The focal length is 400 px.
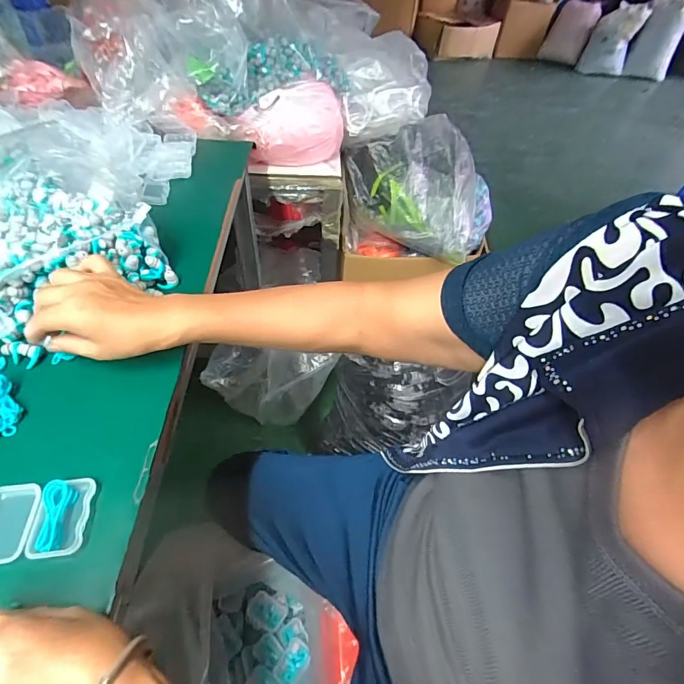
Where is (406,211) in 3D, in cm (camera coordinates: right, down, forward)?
(15.2, -30.9, 94.4)

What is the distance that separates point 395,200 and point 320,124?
0.827ft

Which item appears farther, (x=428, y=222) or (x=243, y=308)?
(x=428, y=222)

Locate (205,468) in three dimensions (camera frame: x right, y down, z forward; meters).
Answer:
(-0.347, 0.324, 1.020)

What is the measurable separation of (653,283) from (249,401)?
3.697ft

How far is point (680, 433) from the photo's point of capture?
0.570 ft

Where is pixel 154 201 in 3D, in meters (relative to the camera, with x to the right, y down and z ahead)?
(-0.279, -0.208, 0.594)

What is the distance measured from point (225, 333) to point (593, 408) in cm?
30.5

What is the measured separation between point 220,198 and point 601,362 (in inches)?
27.91

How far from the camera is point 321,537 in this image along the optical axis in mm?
496

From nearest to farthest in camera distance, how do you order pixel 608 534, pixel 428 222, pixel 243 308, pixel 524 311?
pixel 608 534, pixel 524 311, pixel 243 308, pixel 428 222

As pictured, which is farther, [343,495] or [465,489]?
[343,495]

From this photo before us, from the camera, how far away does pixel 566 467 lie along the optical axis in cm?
22.3

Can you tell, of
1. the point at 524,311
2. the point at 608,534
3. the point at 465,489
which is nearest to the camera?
the point at 608,534

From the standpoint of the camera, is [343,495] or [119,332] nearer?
[119,332]

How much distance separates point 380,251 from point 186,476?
2.458 feet

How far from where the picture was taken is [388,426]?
39.94 inches

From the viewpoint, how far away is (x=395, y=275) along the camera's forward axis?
1.048 metres

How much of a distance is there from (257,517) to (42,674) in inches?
13.33

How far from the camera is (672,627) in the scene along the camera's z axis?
166mm

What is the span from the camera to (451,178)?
95.3 cm

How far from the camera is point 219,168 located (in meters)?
0.727

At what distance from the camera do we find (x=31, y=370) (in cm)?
39.4
